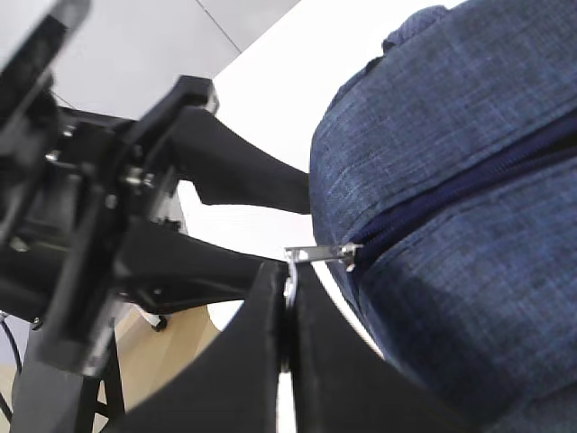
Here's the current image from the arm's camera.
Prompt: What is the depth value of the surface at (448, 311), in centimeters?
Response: 10.9

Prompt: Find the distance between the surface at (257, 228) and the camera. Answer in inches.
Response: 19.1

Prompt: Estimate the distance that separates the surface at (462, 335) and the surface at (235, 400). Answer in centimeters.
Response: 6.6

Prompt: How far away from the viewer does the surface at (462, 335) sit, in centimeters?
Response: 10.6

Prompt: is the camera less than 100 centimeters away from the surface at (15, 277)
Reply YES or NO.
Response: YES

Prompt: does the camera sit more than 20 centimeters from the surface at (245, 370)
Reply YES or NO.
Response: NO

